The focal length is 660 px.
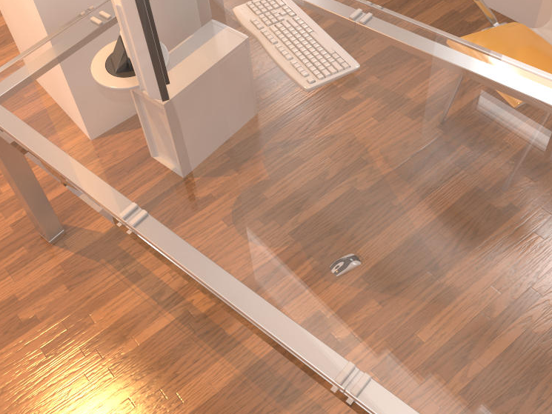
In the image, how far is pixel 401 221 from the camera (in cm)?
158

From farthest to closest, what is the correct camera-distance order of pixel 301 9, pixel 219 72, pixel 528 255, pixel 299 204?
pixel 301 9
pixel 219 72
pixel 299 204
pixel 528 255

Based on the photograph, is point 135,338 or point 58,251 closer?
point 135,338

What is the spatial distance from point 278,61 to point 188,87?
0.91 ft

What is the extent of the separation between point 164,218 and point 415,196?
2.03 feet

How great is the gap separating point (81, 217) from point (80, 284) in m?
0.31

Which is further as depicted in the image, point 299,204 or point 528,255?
point 299,204

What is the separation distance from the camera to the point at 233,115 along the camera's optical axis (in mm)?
1838

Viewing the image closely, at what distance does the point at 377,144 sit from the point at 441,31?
0.50 metres

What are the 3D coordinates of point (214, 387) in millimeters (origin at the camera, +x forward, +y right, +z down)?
(2144, -201, 587)

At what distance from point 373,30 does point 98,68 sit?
86 cm

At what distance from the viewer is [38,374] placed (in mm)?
2206

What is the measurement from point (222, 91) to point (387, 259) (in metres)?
0.72

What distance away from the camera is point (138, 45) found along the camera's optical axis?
1.67 meters

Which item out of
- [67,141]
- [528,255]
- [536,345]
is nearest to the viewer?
[536,345]

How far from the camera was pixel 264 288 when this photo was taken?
1.49m

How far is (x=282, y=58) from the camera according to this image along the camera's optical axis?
194 cm

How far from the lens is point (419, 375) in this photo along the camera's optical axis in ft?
4.43

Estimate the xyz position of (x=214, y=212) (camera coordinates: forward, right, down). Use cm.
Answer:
(163, -15, 1)

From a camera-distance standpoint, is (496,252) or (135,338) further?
(135,338)

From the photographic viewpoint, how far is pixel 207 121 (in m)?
1.83

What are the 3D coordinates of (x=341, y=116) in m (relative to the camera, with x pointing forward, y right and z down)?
(1.81, 0.18, -0.25)

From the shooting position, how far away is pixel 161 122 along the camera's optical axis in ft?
6.04
